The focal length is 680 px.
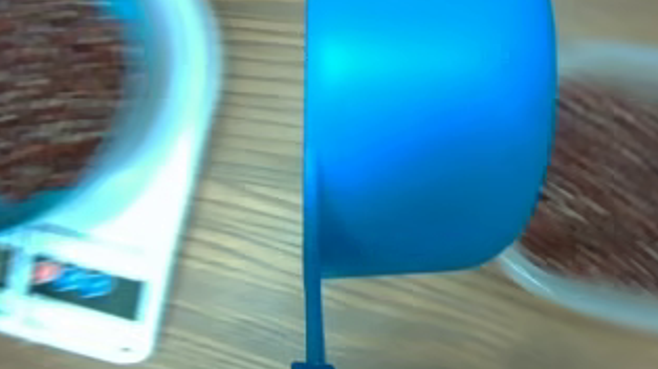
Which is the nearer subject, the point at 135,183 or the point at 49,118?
the point at 49,118

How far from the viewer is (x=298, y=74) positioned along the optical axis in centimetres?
38.1

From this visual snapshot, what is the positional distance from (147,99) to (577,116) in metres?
0.211

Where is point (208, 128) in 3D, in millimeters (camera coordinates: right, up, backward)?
(-67, 31, -383)

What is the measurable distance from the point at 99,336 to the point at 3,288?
60 millimetres

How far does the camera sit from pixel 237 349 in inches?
14.71

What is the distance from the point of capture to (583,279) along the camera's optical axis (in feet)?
1.084

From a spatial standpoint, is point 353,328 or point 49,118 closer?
point 49,118

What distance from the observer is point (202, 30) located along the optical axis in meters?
0.356

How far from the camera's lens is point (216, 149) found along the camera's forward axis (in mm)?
382

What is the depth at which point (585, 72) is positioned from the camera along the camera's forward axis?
1.030 ft

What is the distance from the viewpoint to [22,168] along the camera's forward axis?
335 mm

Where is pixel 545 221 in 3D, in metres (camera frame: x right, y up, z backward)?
(0.107, -0.018, -0.332)

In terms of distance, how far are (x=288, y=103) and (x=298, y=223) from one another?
0.219ft

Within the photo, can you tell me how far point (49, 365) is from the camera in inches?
15.01

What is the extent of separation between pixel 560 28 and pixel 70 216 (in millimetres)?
284

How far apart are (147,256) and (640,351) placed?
267 millimetres

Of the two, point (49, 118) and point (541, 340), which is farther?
point (541, 340)

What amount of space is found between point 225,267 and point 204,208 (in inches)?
1.37

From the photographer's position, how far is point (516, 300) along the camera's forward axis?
1.195ft

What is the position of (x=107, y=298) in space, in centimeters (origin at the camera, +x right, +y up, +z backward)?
(-11.8, -6.1, -36.2)
